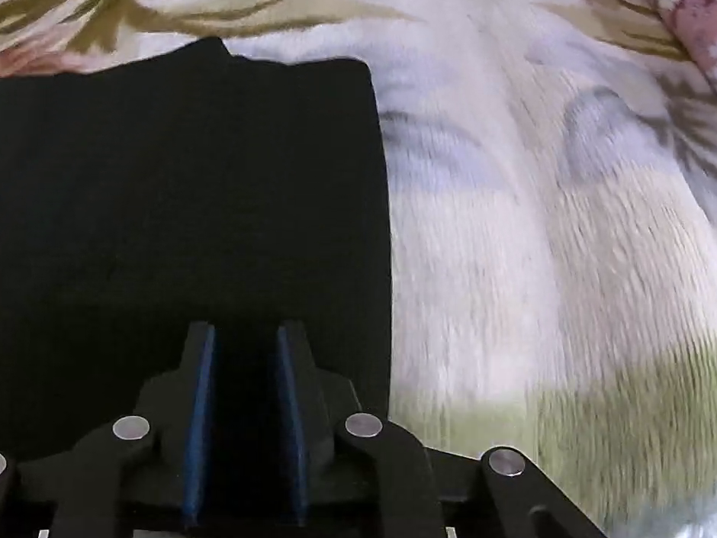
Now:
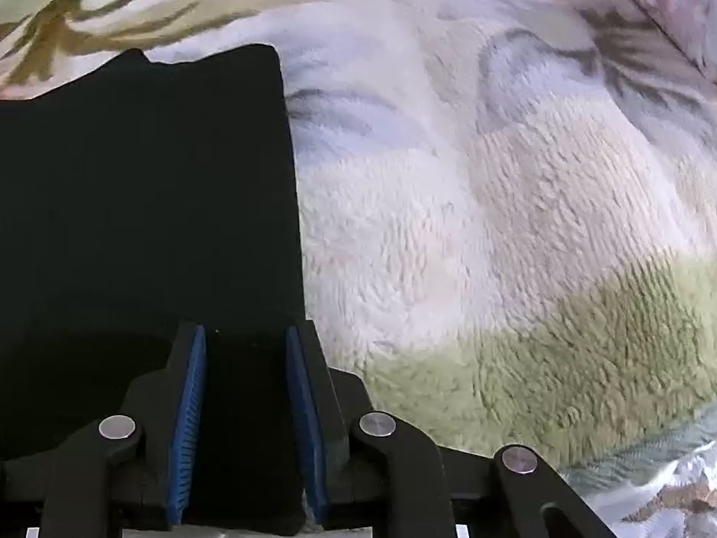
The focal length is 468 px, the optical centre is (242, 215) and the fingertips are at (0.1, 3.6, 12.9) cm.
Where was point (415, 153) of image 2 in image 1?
[499, 198]
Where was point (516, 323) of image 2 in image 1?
[575, 382]
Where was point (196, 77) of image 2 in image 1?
[289, 85]
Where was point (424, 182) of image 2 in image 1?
[507, 229]
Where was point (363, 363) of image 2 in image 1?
[441, 406]
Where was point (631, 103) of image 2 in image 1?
[696, 179]
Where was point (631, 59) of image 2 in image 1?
[697, 133]
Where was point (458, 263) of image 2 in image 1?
[532, 316]
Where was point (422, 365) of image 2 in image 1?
[492, 412]
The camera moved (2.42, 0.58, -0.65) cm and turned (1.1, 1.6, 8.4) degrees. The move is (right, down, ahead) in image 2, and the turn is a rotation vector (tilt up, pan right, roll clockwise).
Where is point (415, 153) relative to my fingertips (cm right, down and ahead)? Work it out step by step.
Match in image 1: (499, 198)
Lens distortion: too large to triangulate
Estimated depth ≈ 15.9 cm
Right of the camera ≈ 6.2 cm
Down from the camera ≈ -2.2 cm
From the fingertips = (right, down, depth) - fingertips = (6.2, -2.2, 15.9) - (0.1, 3.6, 12.9) = (6.1, -5.8, 3.0) cm
Is that point where the fingertips would close? no
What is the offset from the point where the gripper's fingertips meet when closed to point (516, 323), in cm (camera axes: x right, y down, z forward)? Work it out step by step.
Match in image 1: (575, 382)
Lens distortion: too large to triangulate
Estimated depth ≈ 11.5 cm
Right of the camera ≈ 7.8 cm
Down from the camera ≈ 3.1 cm
From the fingertips = (right, down, depth) - fingertips = (7.8, 3.1, 11.5) - (0.1, 3.6, 12.9) = (7.7, -0.5, -1.4) cm
Is that point where the fingertips would close? no
